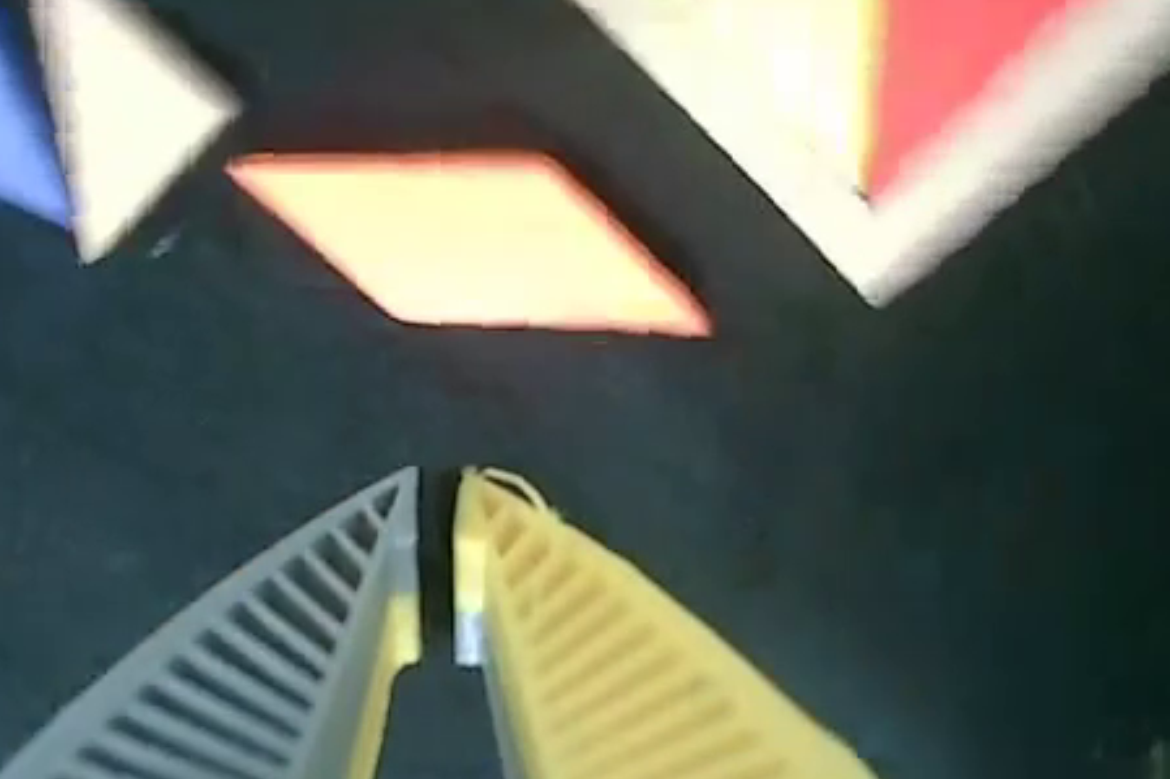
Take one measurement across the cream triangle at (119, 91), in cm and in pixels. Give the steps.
Physical size ≈ 2.6 cm
Opposite edges: (49, 106), (213, 72)
Apparent size = √((213 − 49)² + (106 − 72)²) = 167 px
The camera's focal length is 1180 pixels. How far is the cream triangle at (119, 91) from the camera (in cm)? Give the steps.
Distance = focal length × physical size ÷ apparent size = 1180 × 2.6 ÷ 167 = 18.4 cm
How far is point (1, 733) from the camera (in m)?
0.23
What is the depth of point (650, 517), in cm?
20.4
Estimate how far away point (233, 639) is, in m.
0.10
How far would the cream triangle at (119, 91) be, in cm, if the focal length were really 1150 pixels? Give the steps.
Distance = focal length × physical size ÷ apparent size = 1150 × 2.6 ÷ 167 = 17.9 cm
